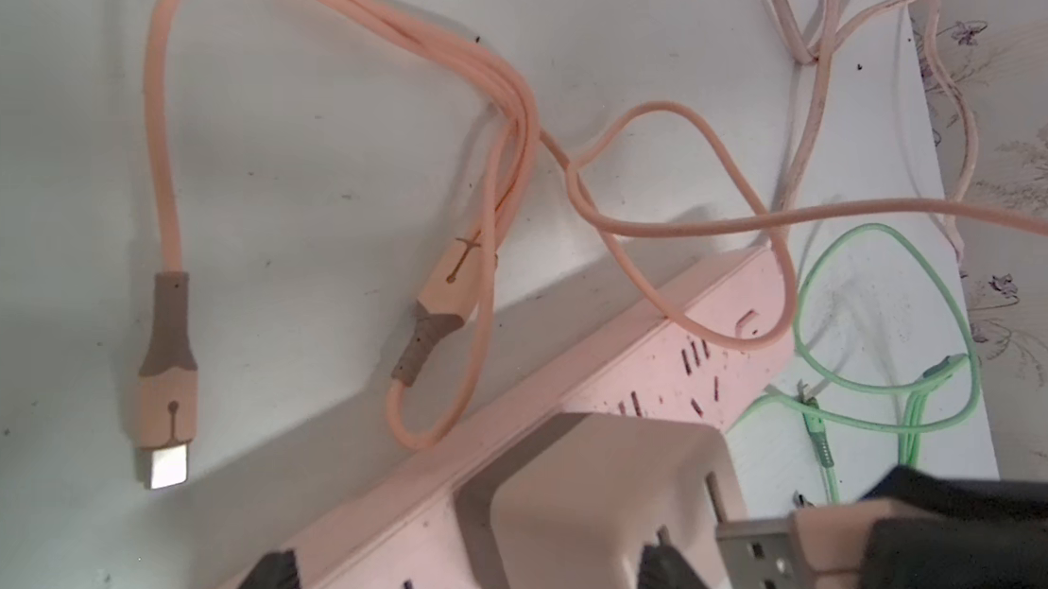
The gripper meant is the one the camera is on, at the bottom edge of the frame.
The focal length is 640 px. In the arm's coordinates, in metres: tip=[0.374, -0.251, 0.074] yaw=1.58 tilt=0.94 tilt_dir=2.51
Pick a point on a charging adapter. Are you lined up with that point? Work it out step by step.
Charging adapter: pixel (670, 494)
Spot straight below the gripper: (337, 530)
Error right in the picture ≈ 0.038 m
Error up in the picture ≈ 0.009 m
Picture right, in the arm's axes = (cos(yaw), sin(yaw)) = (cos(1.58), sin(1.58)) = (-0.009, 1.000)
Picture up, in the arm's axes = (-sin(yaw), cos(yaw)) = (-1.000, -0.009)
Move = error right * picture right + error up * picture up = 0.038 * (-0.009, 1.000) + 0.009 * (-1.000, -0.009) = (-0.009, 0.038) m
Target = tip + move = (0.374, -0.251) + (-0.009, 0.038) = (0.365, -0.213) m
Distance to move = sqrt((-0.009)^2 + 0.038^2) = 0.039 m
Lined up (within 0.02 m)? 0.039 >= 0.02, so no
